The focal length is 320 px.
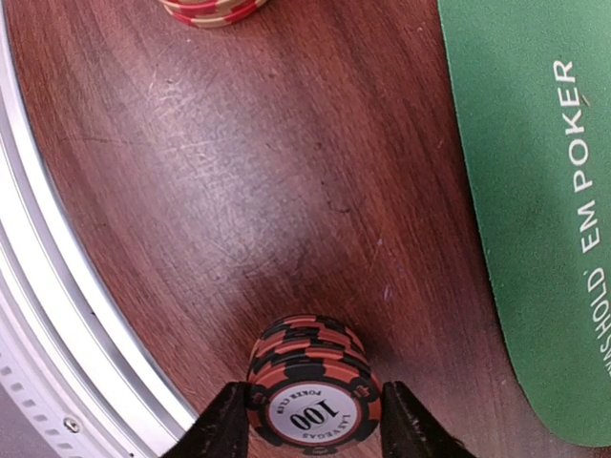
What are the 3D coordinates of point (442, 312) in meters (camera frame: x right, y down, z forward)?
(0.044, 0.029, 0.100)

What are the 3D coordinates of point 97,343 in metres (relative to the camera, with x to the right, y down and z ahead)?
(-0.086, 0.048, 0.106)

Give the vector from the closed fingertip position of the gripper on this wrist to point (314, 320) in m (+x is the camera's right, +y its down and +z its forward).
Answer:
(0.000, -0.026, 0.006)

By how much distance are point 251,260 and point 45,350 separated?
0.116m

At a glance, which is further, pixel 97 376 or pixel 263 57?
pixel 97 376

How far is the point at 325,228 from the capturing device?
3.75 inches

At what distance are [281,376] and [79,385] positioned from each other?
0.109 m

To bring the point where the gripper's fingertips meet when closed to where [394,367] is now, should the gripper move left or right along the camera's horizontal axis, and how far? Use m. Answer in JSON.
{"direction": "right", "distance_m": 0.028}

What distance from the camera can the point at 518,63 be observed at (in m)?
0.081

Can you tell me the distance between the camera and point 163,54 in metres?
0.085

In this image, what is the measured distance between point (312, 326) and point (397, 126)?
6.4 centimetres

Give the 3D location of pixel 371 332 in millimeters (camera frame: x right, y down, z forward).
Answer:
(20, 35, 102)

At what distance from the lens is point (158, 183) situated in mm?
94

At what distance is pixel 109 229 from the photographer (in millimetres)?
97

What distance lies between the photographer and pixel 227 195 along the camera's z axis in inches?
3.70

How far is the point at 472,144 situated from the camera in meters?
0.087

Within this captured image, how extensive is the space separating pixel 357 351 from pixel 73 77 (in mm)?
134

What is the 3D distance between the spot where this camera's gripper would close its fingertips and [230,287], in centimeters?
4.5

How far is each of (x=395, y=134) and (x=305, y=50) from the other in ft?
0.119

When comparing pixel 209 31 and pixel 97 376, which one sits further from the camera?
pixel 97 376

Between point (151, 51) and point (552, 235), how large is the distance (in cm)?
14.9

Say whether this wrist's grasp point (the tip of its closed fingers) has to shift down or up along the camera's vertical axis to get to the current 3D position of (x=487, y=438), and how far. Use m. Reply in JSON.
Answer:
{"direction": "down", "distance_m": 0.045}

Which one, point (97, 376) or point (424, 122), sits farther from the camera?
point (97, 376)

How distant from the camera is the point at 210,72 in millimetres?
87

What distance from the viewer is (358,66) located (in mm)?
85
